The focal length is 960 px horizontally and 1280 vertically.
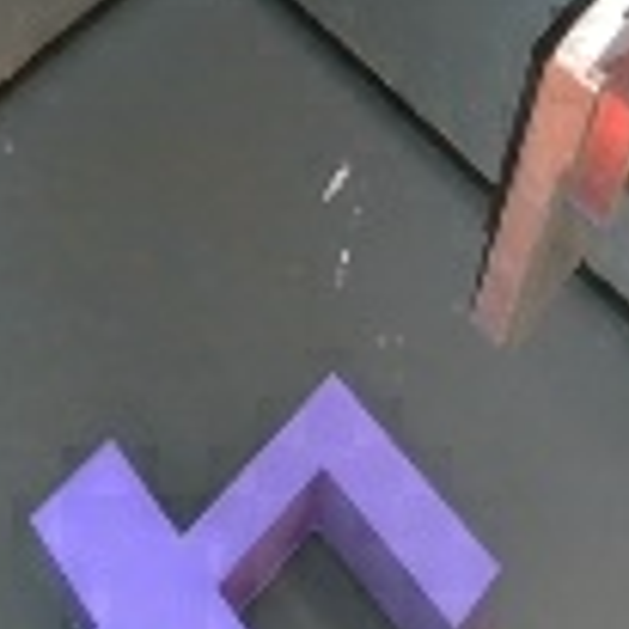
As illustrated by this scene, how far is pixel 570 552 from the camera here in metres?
0.32

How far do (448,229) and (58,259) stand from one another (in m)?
0.15

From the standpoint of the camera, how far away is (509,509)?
12.72 inches

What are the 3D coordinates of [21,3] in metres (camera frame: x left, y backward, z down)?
(0.121, -0.382, -0.096)

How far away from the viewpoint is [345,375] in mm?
341

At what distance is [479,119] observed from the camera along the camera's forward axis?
0.38 m

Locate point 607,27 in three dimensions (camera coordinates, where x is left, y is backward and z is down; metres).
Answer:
(-0.038, -0.126, -0.028)

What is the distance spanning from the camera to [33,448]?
318 millimetres

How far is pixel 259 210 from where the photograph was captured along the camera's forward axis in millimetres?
370

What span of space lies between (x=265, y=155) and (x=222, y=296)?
0.06 metres

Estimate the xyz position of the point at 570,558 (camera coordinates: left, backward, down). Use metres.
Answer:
(-0.082, -0.317, 0.059)

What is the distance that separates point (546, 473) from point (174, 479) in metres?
0.12

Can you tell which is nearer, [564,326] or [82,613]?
[82,613]

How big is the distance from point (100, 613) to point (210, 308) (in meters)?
0.11

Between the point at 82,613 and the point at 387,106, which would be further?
the point at 387,106

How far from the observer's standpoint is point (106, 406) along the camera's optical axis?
1.075 ft

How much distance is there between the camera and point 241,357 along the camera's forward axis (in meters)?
0.34

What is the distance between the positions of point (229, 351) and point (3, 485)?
8.5cm

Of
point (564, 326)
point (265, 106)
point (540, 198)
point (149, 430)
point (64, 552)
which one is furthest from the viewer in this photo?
point (265, 106)

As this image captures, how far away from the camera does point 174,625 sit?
0.871 feet

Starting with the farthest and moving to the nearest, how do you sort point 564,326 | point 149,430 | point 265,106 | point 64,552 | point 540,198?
point 265,106, point 564,326, point 149,430, point 64,552, point 540,198

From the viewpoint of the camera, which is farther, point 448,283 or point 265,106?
point 265,106

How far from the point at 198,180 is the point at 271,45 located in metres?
0.07
